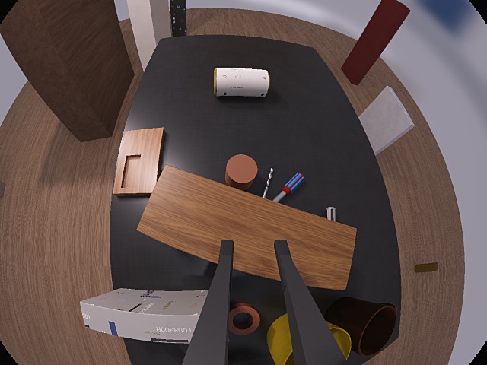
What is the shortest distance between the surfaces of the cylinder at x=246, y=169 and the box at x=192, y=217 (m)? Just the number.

0.039

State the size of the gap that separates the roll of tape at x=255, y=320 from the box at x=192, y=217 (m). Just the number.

0.062

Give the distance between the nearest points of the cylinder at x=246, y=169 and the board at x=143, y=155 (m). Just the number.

0.119

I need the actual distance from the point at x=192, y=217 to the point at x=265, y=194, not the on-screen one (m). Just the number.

0.169

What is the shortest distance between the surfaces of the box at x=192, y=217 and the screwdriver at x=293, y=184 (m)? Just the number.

0.020

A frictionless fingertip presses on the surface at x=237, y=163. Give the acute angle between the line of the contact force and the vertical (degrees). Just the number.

0

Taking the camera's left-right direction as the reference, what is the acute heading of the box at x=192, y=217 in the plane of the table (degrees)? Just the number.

17

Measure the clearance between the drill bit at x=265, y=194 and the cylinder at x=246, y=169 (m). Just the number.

0.025

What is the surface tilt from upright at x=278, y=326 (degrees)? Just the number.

6

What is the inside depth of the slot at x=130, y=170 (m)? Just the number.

0.008

